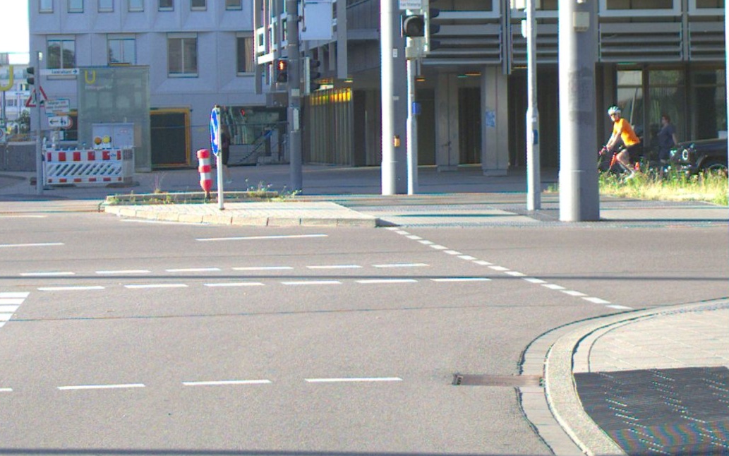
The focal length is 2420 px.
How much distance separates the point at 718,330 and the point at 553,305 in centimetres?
263

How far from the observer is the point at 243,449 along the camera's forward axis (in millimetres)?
10885

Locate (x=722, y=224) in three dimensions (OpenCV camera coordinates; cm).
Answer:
(422, -5, 2872)

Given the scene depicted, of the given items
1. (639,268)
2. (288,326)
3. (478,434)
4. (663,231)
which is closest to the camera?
(478,434)

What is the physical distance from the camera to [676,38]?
2629 inches

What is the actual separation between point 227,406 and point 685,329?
5113 mm

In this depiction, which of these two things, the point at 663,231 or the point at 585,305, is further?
the point at 663,231

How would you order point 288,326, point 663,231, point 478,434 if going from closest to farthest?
point 478,434, point 288,326, point 663,231

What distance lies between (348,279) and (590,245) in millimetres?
4795

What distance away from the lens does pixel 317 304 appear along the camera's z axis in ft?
62.4

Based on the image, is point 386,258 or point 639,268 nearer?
point 639,268

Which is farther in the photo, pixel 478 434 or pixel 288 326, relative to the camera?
pixel 288 326

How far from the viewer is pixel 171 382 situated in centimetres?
1352

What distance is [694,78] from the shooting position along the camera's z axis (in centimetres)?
7593

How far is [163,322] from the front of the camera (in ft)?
57.6

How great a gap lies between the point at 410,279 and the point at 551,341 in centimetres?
573

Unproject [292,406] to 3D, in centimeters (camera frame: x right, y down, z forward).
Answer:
(-38, 92, 1260)

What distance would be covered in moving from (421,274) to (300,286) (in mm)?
1564

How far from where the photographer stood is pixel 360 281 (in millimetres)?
21268

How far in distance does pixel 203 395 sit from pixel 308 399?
0.61 m

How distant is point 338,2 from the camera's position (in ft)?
219

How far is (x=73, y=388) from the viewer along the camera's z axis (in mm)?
13304

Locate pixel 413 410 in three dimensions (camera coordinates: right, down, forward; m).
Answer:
(0.25, 0.92, 12.41)
